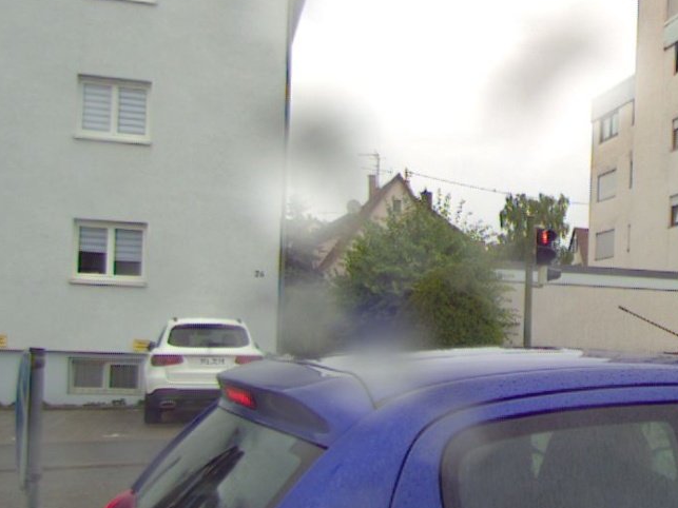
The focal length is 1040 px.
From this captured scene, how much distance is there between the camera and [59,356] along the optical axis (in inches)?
828

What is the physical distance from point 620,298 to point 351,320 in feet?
17.1

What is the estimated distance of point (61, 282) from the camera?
2106 centimetres

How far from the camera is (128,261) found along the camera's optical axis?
23.8 metres

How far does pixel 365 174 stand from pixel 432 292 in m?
53.7

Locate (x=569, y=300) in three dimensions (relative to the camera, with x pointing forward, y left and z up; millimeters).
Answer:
(19328, -4387, -818)

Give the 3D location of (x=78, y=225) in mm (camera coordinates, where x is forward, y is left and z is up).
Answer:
(21422, 4758, 477)

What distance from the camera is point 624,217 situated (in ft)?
151

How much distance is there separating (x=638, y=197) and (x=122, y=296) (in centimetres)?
2446

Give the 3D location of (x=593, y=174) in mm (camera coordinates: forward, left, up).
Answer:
(50338, -12539, 3864)

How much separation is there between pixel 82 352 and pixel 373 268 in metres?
6.32

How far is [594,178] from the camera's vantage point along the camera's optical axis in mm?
50277

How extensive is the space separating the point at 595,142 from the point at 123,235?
110ft

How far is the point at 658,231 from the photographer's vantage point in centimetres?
3754

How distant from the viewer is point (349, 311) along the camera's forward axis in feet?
63.0

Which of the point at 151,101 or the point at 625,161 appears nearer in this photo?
the point at 151,101

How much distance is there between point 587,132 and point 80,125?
34554mm

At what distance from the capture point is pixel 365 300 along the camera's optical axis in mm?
17985

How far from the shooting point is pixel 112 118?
21.6 meters
